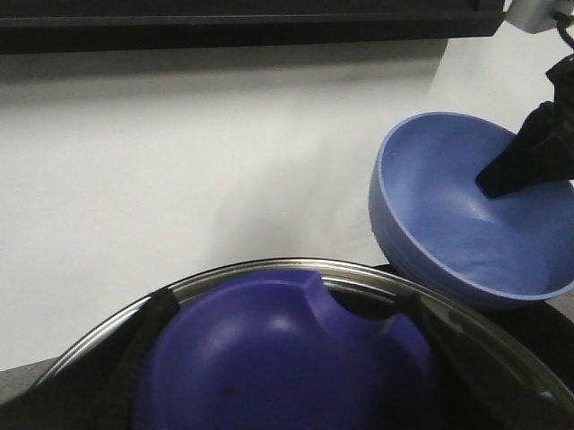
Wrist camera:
1. Find the depth of point (270, 161).
45.7 cm
2. Order point (279, 207) and point (171, 88) by distance to the camera: which is closest?
point (171, 88)
3. Along the viewing direction, how far away is point (153, 114)?
38.9 cm
4. For point (326, 136) and point (555, 241), which is farther from the camera?
point (326, 136)
